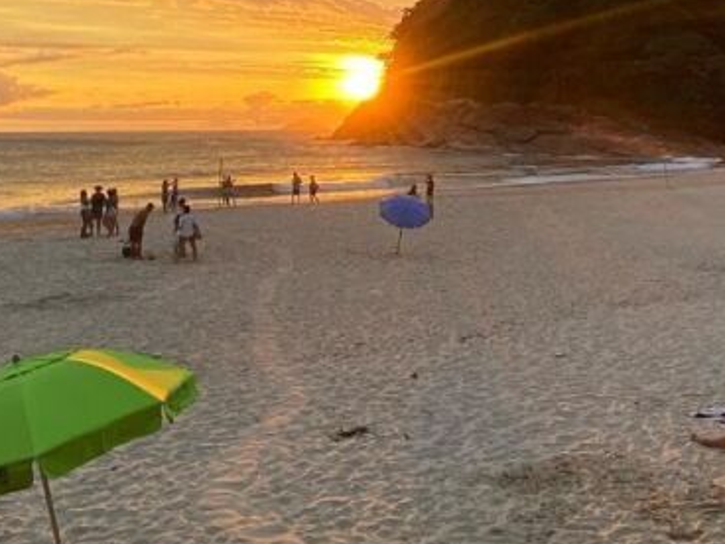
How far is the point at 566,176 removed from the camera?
200 ft

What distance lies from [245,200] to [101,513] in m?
40.4

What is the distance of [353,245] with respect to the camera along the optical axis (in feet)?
84.3

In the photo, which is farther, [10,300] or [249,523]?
[10,300]

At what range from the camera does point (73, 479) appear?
8972mm

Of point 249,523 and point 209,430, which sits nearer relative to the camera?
point 249,523

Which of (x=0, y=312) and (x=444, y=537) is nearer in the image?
(x=444, y=537)

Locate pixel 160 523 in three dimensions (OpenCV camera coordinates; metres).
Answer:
(-1.54, 1.91, 8.00)

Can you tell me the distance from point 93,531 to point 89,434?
343 cm

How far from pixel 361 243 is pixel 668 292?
10.3m

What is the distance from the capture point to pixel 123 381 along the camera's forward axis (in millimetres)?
5099

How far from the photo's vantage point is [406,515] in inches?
311

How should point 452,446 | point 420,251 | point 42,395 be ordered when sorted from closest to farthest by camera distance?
point 42,395
point 452,446
point 420,251

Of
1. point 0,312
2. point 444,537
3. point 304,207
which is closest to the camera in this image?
point 444,537

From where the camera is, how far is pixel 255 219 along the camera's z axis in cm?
3410

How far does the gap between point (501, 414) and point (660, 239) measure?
16.0 meters

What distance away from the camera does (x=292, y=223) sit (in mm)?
32289

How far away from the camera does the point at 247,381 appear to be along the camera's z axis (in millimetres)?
12294

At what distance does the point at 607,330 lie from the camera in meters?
14.3

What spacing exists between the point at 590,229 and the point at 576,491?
811 inches

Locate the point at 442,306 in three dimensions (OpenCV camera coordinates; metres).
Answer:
(1.33, 0.55, 16.79)

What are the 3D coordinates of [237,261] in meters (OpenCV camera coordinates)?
(-2.86, -0.28, 23.37)

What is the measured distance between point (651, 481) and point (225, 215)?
95.9ft
